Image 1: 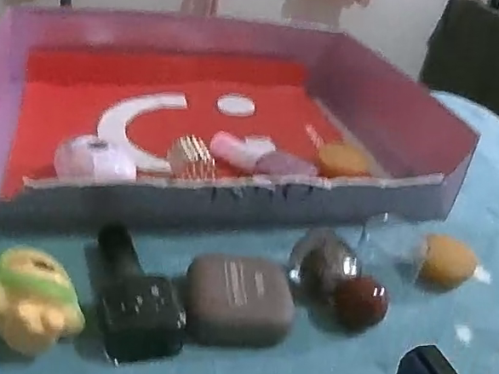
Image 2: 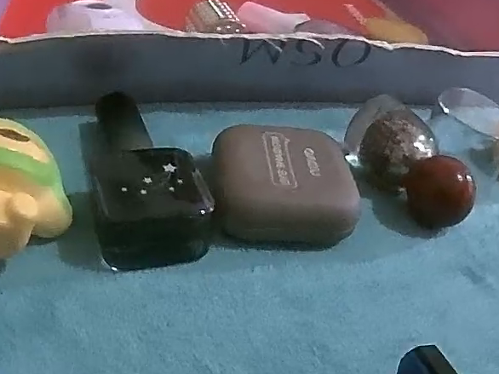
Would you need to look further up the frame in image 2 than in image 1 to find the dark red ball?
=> yes
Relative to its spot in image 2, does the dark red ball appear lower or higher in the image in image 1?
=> lower
